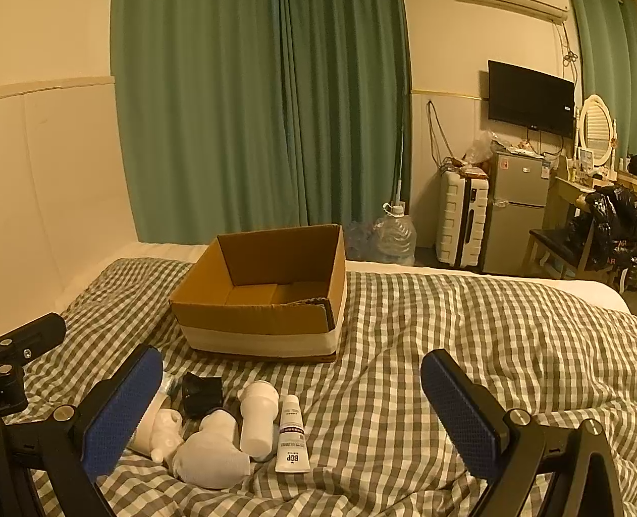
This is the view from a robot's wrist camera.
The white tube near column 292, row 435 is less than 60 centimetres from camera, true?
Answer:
Yes
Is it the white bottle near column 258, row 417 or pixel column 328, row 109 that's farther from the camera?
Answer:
Pixel column 328, row 109
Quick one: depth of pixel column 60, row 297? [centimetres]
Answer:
About 60.2 centimetres
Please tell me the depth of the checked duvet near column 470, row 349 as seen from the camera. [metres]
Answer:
About 0.375 metres
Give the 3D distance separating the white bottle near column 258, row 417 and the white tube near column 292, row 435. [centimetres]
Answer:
About 4.2 centimetres
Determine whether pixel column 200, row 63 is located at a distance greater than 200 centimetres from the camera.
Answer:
No
